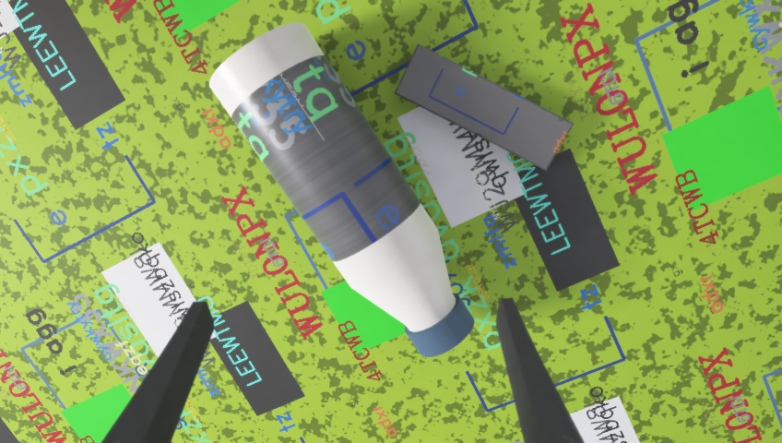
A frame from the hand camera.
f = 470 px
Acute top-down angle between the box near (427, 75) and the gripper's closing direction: 27 deg
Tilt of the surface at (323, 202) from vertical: 76 deg
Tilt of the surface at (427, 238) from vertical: 32 deg
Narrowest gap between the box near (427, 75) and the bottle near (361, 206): 17 millimetres
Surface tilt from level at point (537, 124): 0 deg
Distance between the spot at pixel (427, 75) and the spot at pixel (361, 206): 67 millimetres
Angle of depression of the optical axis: 75 deg
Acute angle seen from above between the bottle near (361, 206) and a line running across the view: 57 deg
